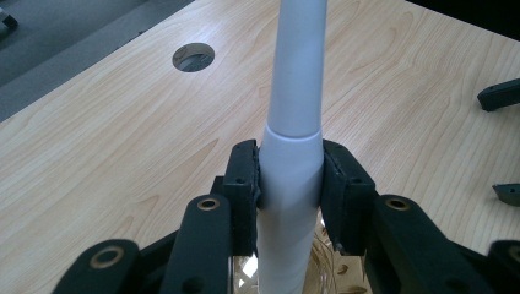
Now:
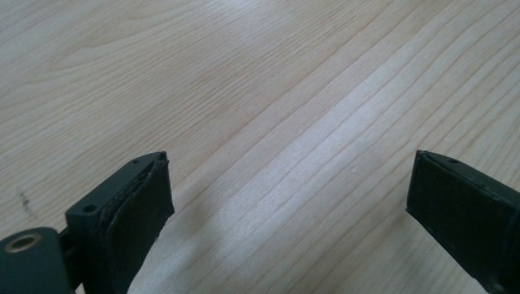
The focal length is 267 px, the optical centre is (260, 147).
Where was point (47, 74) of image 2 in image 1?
out of view
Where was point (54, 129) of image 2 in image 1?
out of view
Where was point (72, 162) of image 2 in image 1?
out of view
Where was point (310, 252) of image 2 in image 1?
out of view
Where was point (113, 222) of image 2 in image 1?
on the gripper
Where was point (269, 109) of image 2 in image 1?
out of view
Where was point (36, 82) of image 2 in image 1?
out of view
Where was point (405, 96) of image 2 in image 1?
out of view
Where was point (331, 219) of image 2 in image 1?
out of view
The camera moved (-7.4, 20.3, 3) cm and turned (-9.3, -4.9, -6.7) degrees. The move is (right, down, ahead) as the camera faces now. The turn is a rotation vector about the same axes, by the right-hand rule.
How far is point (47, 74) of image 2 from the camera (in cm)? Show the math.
In image 1: out of view, so can't triangulate
Depth ≈ 14.7 cm
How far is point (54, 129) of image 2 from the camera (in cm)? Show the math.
In image 1: out of view, so can't triangulate
Depth ≈ 13.4 cm
